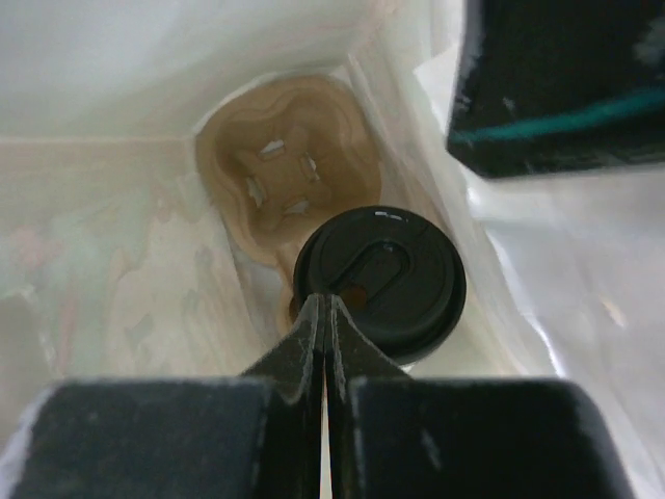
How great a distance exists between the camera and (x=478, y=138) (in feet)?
0.235

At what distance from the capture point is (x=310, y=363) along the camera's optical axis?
8.8 centimetres

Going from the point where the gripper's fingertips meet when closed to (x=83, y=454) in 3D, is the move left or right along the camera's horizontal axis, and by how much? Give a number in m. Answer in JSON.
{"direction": "left", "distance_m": 0.017}

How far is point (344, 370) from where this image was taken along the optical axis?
83mm

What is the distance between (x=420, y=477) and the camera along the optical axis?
1.18 inches

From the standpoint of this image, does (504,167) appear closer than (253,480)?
No

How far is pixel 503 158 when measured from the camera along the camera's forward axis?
68 mm

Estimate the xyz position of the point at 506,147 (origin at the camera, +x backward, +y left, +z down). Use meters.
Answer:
(-0.067, -0.029, -0.017)

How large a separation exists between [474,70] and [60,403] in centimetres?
6.8

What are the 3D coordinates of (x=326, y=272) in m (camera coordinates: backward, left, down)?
(-0.205, 0.002, 0.011)

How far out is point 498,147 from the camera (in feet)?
0.224

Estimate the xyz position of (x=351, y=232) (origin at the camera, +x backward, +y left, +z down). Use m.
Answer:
(-0.212, -0.011, -0.009)

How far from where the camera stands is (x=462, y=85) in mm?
68

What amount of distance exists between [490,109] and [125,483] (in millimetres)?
67

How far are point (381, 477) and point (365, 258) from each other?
0.178 metres

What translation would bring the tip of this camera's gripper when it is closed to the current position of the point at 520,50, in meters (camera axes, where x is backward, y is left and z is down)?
(0.094, -0.028, -0.048)

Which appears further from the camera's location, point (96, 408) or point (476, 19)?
point (476, 19)

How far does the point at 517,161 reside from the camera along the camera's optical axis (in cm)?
6.6

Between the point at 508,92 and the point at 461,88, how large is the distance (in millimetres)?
10

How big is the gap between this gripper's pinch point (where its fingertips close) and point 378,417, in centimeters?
11.7

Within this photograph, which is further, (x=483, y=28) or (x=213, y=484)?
(x=483, y=28)

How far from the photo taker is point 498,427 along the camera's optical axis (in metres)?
0.032

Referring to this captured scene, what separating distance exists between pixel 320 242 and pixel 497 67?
0.512 feet
